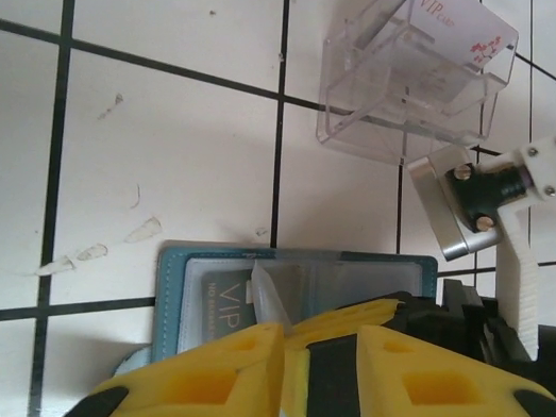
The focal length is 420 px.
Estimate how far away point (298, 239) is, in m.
0.226
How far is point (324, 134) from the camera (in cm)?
23.8
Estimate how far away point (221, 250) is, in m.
0.193
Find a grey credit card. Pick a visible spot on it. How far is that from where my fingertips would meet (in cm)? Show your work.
Where the fingertips would meet: at (321, 344), depth: about 9.4 cm
Grey credit card: at (228, 302), depth: about 19.3 cm
Forward = object depth - fingertip depth = 19.3 - 9.4 = 9.9 cm
Right of the fingertips: about -4.1 cm
Down from the fingertips: about 1.7 cm
Straight-line distance = sqrt(forward^2 + right^2 + down^2) = sqrt(9.9^2 + (-4.1)^2 + 1.7^2) = 10.8 cm
